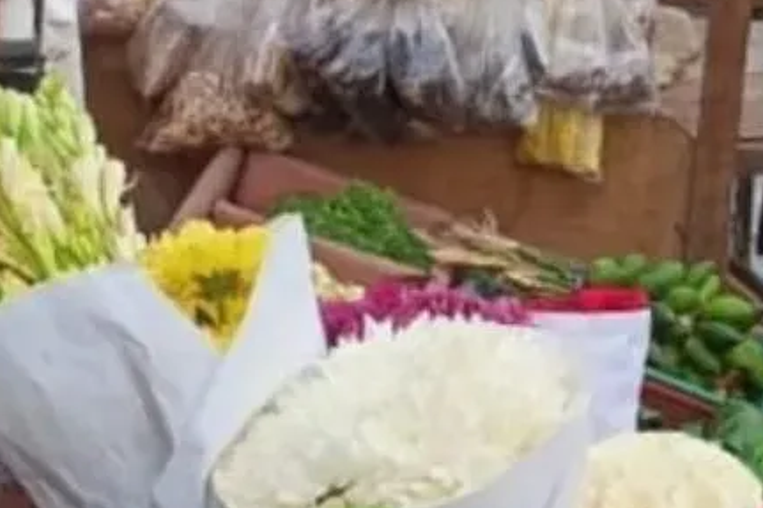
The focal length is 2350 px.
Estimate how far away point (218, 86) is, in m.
3.35
